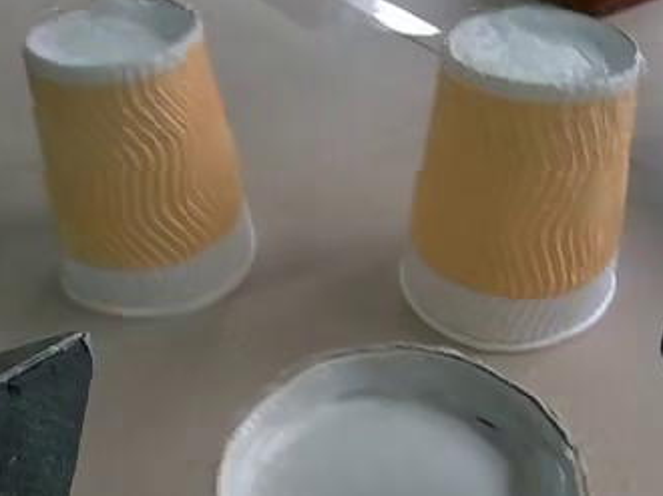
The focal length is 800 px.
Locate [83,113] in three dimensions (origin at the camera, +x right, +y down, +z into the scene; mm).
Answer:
(-73, -39, 229)

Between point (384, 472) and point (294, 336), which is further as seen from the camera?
point (294, 336)

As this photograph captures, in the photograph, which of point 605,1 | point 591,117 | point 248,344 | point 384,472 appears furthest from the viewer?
point 605,1

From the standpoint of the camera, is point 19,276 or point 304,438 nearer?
point 304,438

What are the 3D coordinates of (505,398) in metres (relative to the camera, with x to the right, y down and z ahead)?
(0.028, 0.024, 0.126)

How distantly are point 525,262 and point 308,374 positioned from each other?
120 mm

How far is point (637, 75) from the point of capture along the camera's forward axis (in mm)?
219

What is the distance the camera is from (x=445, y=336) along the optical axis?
24.9cm

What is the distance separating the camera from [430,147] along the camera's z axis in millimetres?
242

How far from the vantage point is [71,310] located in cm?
26.5

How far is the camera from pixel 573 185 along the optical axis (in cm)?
22.1

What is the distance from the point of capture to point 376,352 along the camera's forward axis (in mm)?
132

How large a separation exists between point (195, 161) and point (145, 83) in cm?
3.0

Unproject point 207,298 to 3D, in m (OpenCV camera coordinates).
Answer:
(-0.041, 0.017, 0.263)

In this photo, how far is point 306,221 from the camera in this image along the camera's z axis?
297 mm

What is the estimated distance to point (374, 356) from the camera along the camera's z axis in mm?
132

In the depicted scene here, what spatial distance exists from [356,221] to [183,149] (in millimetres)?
80

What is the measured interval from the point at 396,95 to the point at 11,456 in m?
0.32

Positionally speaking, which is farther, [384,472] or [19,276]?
[19,276]

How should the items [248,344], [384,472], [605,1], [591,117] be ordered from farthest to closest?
[605,1], [248,344], [591,117], [384,472]

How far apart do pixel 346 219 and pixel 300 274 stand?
0.111 ft

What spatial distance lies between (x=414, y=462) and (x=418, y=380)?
15 millimetres

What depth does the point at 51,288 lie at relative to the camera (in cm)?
27.4
